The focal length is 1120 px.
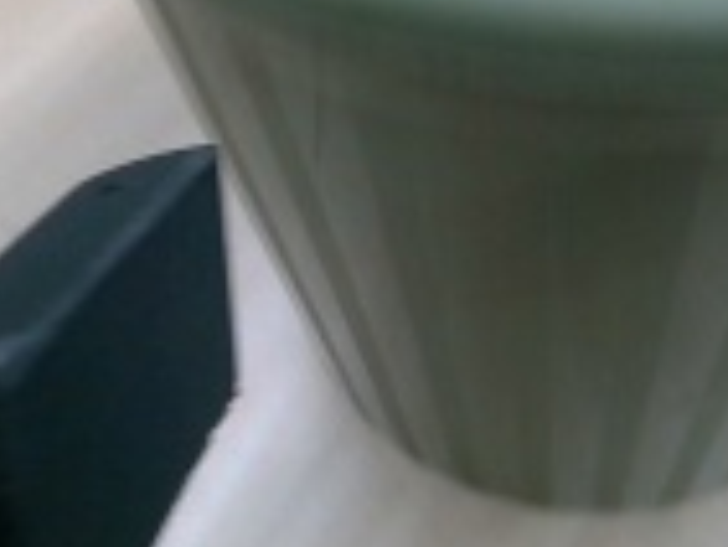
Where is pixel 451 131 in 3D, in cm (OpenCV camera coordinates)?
(1.1, -1.8, 14.4)

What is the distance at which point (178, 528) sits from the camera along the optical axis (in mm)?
295

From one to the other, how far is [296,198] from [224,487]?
0.426ft

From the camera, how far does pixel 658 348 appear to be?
0.192 meters

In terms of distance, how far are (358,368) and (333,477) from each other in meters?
0.047

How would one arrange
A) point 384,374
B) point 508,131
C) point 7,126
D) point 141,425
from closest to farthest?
point 141,425 < point 508,131 < point 384,374 < point 7,126

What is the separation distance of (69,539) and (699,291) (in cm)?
11.6

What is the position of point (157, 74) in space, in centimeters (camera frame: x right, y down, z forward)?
(-6.6, -6.6, 37.8)

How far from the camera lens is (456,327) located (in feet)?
0.659

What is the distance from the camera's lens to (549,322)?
18.7 centimetres

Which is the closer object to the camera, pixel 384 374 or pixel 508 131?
pixel 508 131

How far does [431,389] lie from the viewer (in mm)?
238

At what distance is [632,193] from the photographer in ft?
0.479

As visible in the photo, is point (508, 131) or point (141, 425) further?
point (508, 131)

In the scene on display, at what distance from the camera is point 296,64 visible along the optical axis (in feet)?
0.470

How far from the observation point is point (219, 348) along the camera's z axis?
104 millimetres

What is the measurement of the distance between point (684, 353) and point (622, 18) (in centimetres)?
10.0

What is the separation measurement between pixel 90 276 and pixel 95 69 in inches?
12.44

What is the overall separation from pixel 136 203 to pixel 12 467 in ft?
0.082

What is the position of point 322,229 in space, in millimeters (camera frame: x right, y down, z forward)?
(-6, -8, 193)

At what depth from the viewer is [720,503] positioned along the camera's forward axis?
0.278 metres

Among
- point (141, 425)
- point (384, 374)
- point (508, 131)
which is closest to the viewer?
point (141, 425)
